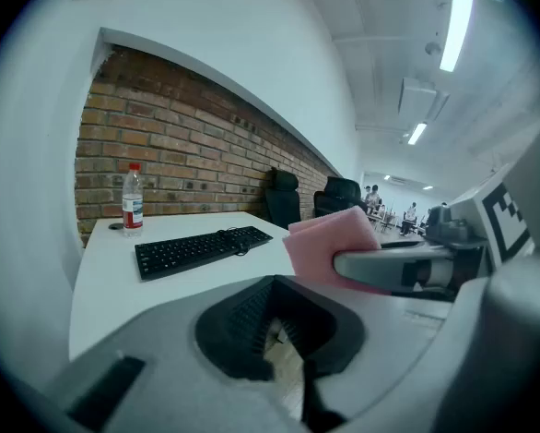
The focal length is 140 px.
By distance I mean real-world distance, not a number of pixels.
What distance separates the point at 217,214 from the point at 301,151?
1.09 metres

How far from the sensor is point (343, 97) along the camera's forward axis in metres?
1.60

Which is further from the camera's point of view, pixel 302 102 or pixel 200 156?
pixel 302 102

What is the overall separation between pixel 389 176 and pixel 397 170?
1.409 feet

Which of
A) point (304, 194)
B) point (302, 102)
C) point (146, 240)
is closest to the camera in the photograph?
point (146, 240)

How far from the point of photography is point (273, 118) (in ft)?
2.73

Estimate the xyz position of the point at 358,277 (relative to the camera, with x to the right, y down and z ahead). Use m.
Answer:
(0.079, 0.056, 0.109)

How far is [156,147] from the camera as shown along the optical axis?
0.45 meters

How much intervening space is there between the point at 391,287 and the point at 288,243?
0.11 m

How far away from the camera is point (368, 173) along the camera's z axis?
405.6cm

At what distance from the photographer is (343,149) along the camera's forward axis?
2.10m

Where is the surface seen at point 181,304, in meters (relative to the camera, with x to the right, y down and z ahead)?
(-0.046, 0.046, 0.059)

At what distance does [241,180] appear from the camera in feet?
2.87

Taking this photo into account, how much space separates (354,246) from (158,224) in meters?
0.63

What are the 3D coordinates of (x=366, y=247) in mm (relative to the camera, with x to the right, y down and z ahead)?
(96, 32, 121)

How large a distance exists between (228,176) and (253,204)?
30.6cm

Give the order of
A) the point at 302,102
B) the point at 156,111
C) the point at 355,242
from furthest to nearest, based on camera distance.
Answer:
the point at 302,102, the point at 156,111, the point at 355,242

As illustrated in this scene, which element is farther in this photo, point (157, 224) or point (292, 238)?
point (157, 224)

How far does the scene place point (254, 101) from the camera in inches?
24.90

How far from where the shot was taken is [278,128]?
98.5 cm

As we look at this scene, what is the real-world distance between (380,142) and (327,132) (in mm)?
3141

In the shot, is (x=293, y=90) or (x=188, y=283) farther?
(x=293, y=90)

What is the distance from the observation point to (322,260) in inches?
5.56
